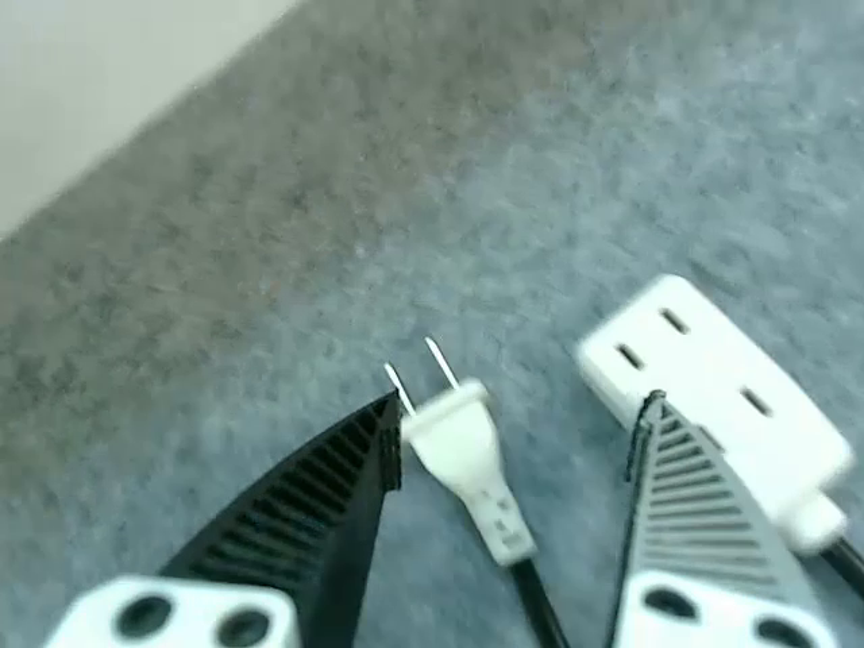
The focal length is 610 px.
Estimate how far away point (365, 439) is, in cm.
11.6
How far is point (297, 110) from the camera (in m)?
0.20
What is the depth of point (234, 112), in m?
0.21
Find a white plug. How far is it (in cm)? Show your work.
Pixel: (451, 432)
Edges: (424, 464), (498, 442)
Size in pixels = √((498 - 424)² + (464 - 442)²) = 77 px
Actual size ≈ 1.8 cm
Depth = focal length · actual size / size in pixels = 610 · 1.8 / 77 = 14.3 cm
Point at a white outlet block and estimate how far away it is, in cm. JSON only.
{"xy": [670, 340], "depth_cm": 13.1}
